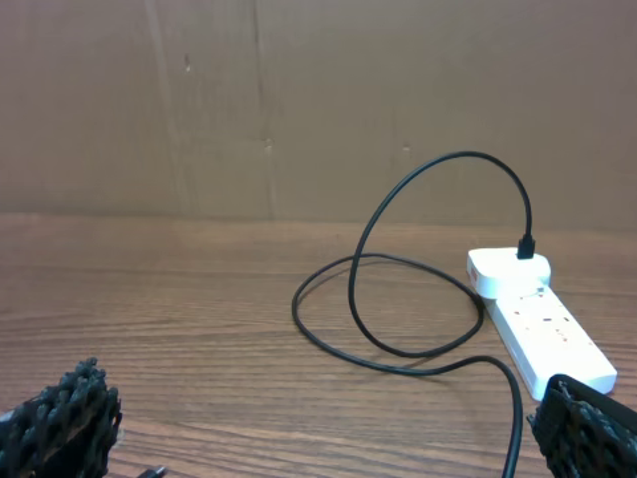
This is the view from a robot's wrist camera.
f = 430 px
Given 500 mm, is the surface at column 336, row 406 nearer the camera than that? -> Yes
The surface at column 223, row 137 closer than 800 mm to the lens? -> Yes
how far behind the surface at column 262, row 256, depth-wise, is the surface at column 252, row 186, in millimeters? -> 87 mm
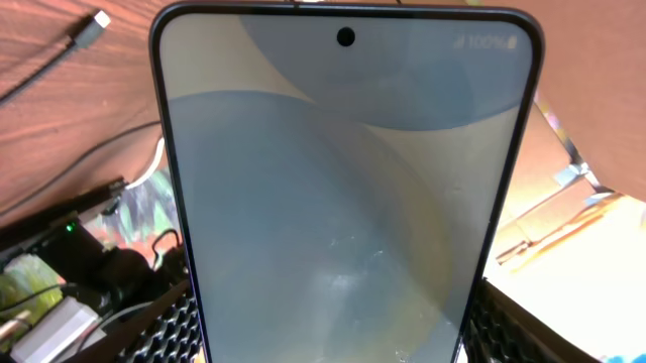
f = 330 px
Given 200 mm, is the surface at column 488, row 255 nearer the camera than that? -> Yes
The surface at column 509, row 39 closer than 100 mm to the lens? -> Yes
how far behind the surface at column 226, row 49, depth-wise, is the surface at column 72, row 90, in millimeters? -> 206 mm
